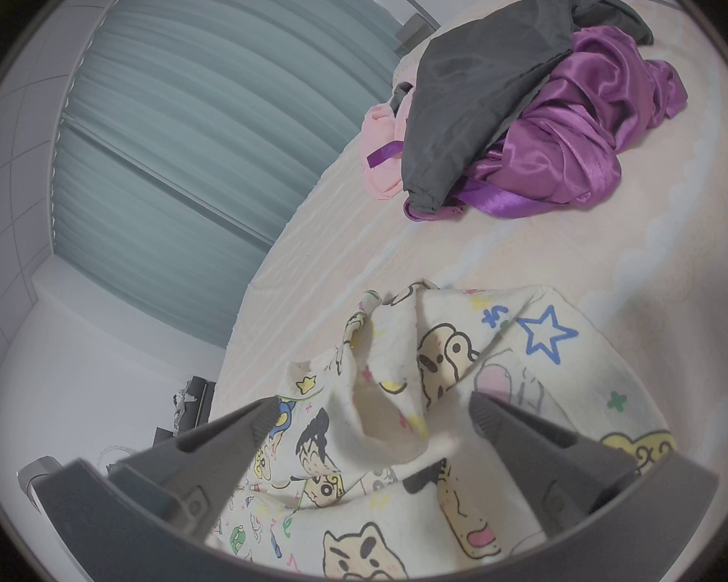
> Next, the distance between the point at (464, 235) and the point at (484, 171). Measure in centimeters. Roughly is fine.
5cm.
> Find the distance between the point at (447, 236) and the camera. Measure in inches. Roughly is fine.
6in.
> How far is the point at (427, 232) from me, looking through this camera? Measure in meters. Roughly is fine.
0.18m.
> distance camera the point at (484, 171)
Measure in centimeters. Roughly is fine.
12cm.
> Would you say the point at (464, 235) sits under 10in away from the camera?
Yes.
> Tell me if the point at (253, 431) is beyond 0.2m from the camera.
No.
